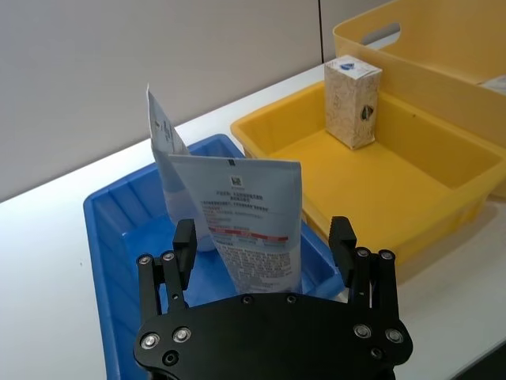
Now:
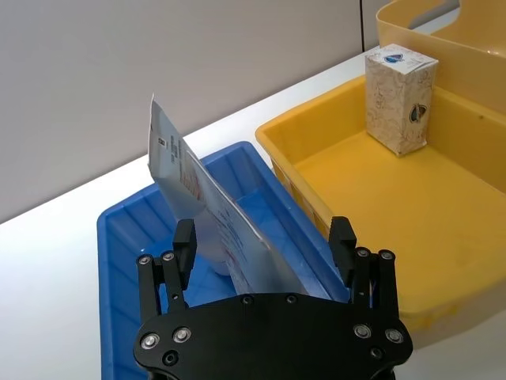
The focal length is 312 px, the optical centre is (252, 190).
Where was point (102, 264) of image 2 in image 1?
[92, 239]
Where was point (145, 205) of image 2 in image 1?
[129, 190]
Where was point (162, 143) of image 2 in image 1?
[157, 125]
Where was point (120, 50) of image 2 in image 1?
[102, 48]
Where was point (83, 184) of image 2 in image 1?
[58, 176]
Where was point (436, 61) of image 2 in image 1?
[380, 70]
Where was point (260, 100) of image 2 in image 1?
[231, 102]
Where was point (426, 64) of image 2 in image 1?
[372, 72]
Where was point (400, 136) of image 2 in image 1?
[353, 132]
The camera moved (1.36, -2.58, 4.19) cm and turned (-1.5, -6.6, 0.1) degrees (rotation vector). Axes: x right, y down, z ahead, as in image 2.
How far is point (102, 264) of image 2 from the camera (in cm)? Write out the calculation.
Same point in image 1: (92, 239)
Lens distortion: small
With the camera's turn undone = (92, 239) rotated by (1.5, 6.6, -0.1) degrees = (136, 229)
Shift in y = 229 - 264 = -35 px
Pixels from centre = 229 - 190 = 39 px
Depth = (focal length * move down - pixels from centre * move ahead) / shift = (312 * (-2.58) - 39 * 4.19) / (-35) = (-804.96 - 163.41) / (-35) = -968.37 / (-35) = 27.7 cm
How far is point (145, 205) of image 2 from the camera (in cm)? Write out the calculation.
Same point in image 1: (129, 190)
Lens distortion: small
With the camera's turn undone = (129, 190) rotated by (1.5, 6.6, -0.1) degrees = (169, 182)
Shift in x = 169 - 145 = 24 px
Pixels from centre = 169 - 252 = -83 px
Depth = (focal length * move right - pixels from centre * move ahead) / shift = (312 * 1.36 - (-83) * 4.19) / 24 = (424.32 - (-347.77)) / 24 = 772.09 / 24 = 32.2 cm
